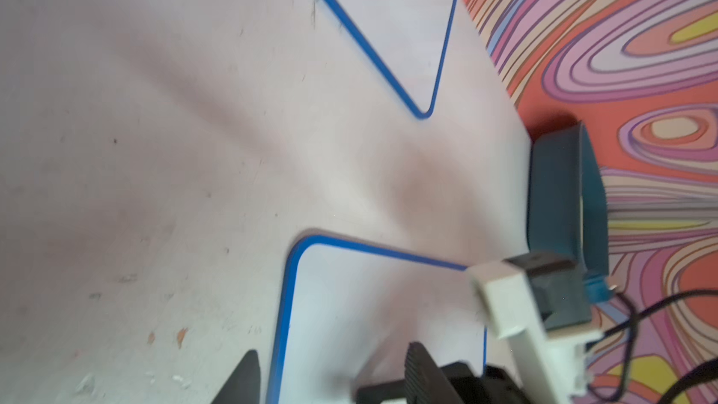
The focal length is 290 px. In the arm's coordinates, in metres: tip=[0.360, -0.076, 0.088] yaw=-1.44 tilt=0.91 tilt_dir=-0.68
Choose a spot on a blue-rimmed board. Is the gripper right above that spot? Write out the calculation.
Blue-rimmed board: at (365, 298)
Going straight down, the gripper lands at: (229, 322)
Gap right in the picture ≈ 0.105 m
Gap up in the picture ≈ -0.003 m
Picture right, in the arm's axes = (cos(yaw), sin(yaw)) = (cos(-1.44), sin(-1.44)) = (0.130, -0.991)
Picture up, in the arm's axes = (-sin(yaw), cos(yaw)) = (0.991, 0.130)
Move = gap right × picture right + gap up × picture up = 0.105 × (0.130, -0.991) + (-0.003) × (0.991, 0.130) = (0.011, -0.104) m
New position = tip + move = (0.360, -0.076) + (0.011, -0.104) = (0.371, -0.180) m
Distance to move = √(0.011² + (-0.104)²) = 0.105 m
Lined up (within 0.02 m)? 0.105 ≥ 0.02, so no
